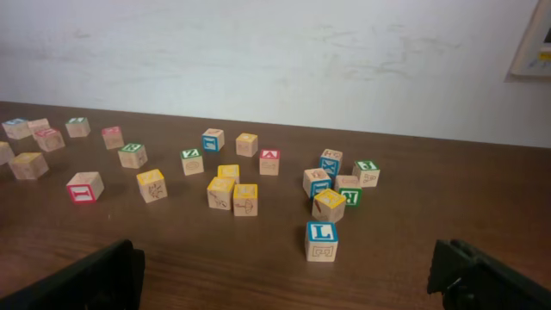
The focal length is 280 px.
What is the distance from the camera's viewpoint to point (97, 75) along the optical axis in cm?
65.2

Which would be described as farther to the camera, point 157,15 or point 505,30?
point 157,15

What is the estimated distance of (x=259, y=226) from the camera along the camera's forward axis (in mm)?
352

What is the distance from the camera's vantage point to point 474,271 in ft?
0.230

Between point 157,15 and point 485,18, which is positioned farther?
point 157,15

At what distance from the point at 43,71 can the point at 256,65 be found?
1.736ft

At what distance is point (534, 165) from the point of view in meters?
0.504

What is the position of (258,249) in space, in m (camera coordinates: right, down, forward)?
(-0.016, 0.108, 0.318)

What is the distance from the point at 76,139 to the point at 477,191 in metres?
0.726

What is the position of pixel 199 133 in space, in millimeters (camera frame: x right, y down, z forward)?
(-156, -45, 592)

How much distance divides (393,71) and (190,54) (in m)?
0.417

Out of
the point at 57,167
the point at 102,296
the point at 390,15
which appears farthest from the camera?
the point at 390,15

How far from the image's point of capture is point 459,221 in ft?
1.204

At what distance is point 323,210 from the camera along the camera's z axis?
1.143 feet

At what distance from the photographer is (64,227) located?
340 mm

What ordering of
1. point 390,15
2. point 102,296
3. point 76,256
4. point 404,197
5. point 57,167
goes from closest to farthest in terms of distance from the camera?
1. point 102,296
2. point 76,256
3. point 404,197
4. point 57,167
5. point 390,15

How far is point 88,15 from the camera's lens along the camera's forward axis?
58.6cm

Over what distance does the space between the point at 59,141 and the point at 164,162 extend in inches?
8.54

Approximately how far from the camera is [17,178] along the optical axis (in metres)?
0.428

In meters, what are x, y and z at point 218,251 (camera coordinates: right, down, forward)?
(-0.062, 0.110, 0.315)

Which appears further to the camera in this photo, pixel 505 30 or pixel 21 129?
pixel 21 129

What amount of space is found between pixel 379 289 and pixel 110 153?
0.480 meters

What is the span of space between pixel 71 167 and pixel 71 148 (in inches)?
3.04
